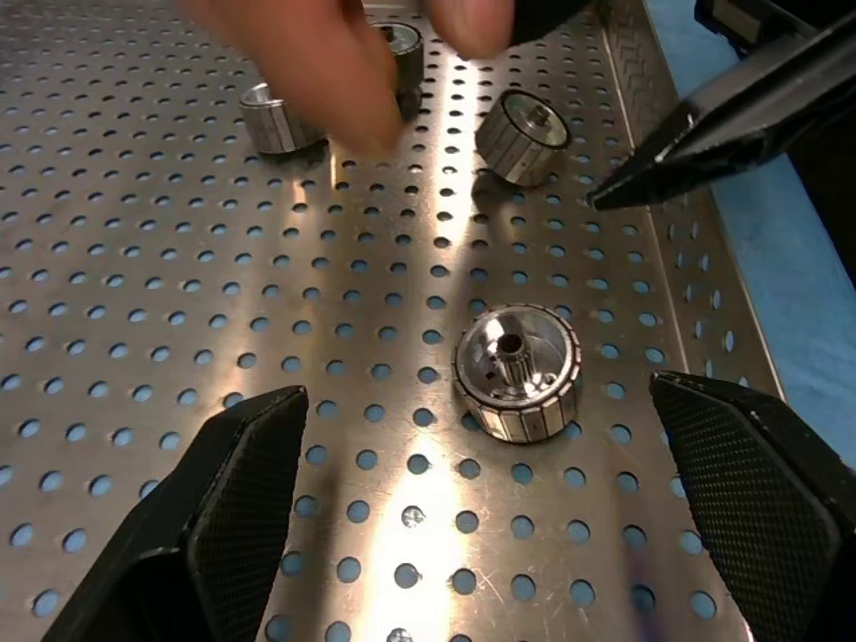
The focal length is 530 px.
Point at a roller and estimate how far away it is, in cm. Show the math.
Location: (518, 371)
Edges: (516, 305), (516, 443)
Size in pixels = 443 − 305 = 138 px
Actual size ≈ 4.1 cm
Distance from the camera = focal length × actual size / size in pixels = 530 × 4.1 / 138 = 15.7 cm
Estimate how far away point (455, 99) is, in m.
0.266
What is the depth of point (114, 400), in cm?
16.7
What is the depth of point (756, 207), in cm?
20.7
